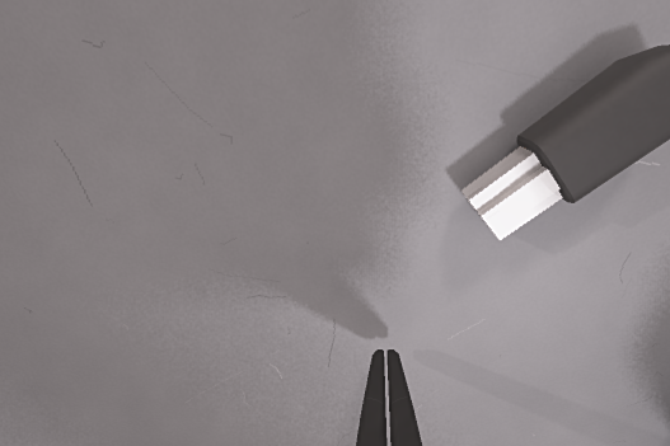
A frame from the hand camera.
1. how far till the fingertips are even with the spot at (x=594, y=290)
0.7 cm ahead.
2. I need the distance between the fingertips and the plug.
6.7 cm in a straight line.
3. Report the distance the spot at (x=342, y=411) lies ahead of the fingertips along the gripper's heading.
0.6 cm ahead.
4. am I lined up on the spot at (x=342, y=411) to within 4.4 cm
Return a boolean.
true
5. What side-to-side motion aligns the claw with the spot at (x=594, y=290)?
Roughly 5.4 cm to the right.
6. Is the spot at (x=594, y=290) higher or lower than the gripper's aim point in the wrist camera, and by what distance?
Offset is 1.6 cm up.
